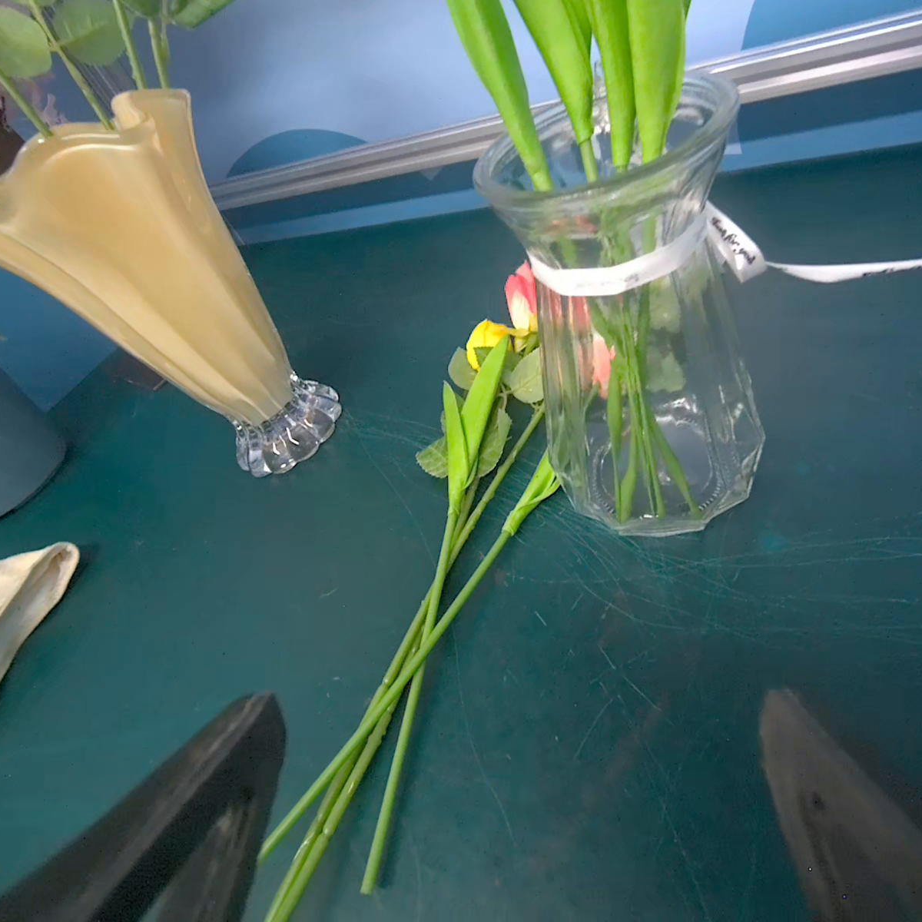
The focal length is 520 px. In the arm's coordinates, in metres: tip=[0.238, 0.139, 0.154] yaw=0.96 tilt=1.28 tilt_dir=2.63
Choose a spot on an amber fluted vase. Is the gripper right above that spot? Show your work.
Amber fluted vase: pixel (98, 219)
Spot straight below the gripper: (631, 875)
Error right in the image ≈ -0.215 m
Error up in the image ≈ 0.238 m
Image right, in the arm's axes = (cos(yaw), sin(yaw)) = (cos(0.96), sin(0.96)) = (0.574, 0.819)
Image up, in the arm's axes = (-sin(yaw), cos(yaw)) = (-0.819, 0.574)
Move = error right × image right + error up × image up = -0.215 × (0.574, 0.819) + 0.238 × (-0.819, 0.574) = (-0.318, -0.039) m
New position = tip + move = (0.238, 0.139) + (-0.318, -0.039) = (-0.080, 0.100) m
Distance to move = √((-0.318)² + (-0.039)²) = 0.320 m
Lined up (within 0.02 m)? 0.320 ≥ 0.02, so no
